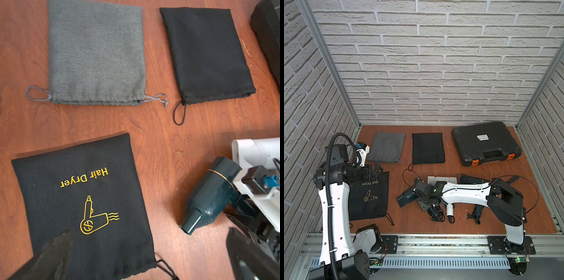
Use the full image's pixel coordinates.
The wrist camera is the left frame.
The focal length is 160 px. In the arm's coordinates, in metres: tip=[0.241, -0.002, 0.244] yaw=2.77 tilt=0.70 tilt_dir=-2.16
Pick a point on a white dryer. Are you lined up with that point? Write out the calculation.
White dryer: pixel (274, 153)
Spot straight below the gripper: (131, 196)
Gap right in the image: about 0.292 m
Gap up in the image: about 0.079 m
Image right, in the arm's axes = (cos(yaw), sin(yaw)) = (cos(2.77), sin(2.77)) = (-0.932, 0.363)
Image up, in the arm's axes = (-sin(yaw), cos(yaw)) = (-0.363, -0.932)
Move = gap right * image right + gap up * image up = 0.292 * (-0.932, 0.363) + 0.079 * (-0.363, -0.932) = (-0.301, 0.032) m
Target = tip + move = (0.241, -0.002) + (-0.301, 0.032) = (-0.060, 0.030) m
Length of the move = sqrt((-0.301)^2 + 0.032^2) = 0.303 m
Lined up (within 0.02 m)? 0.303 >= 0.02, so no
